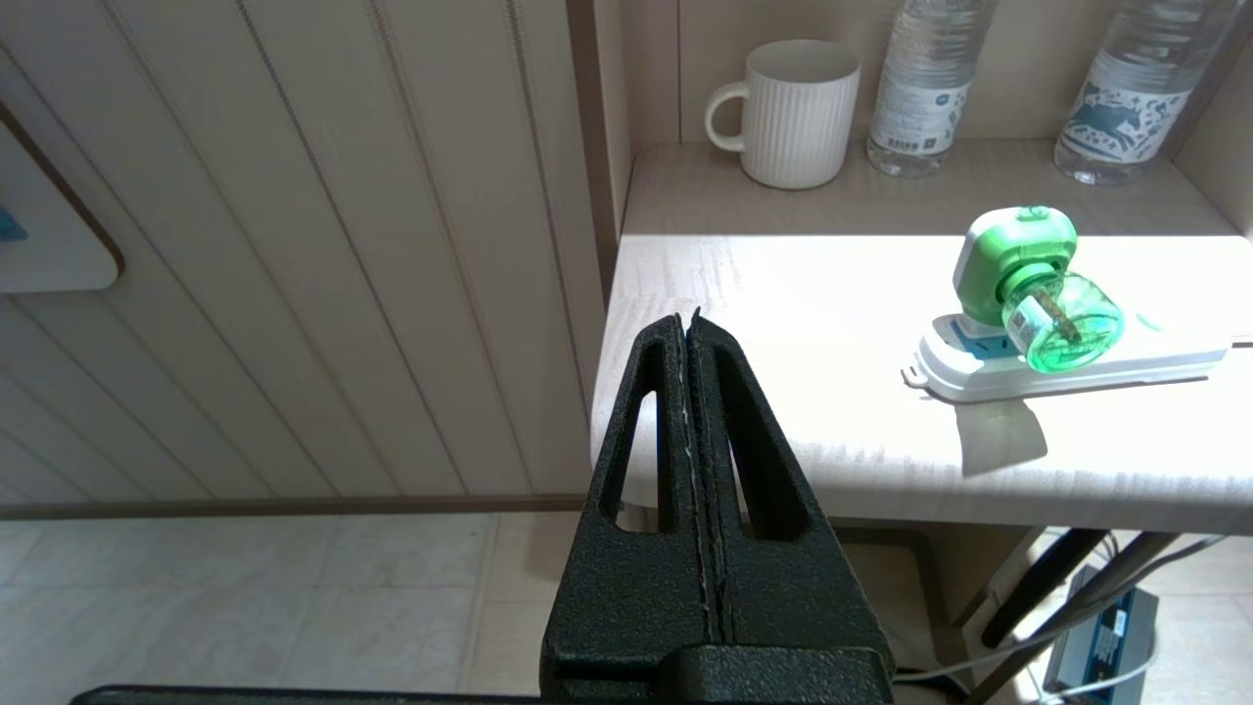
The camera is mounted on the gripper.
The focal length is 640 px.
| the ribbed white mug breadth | 11.5 centimeters |
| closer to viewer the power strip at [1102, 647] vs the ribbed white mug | the ribbed white mug |
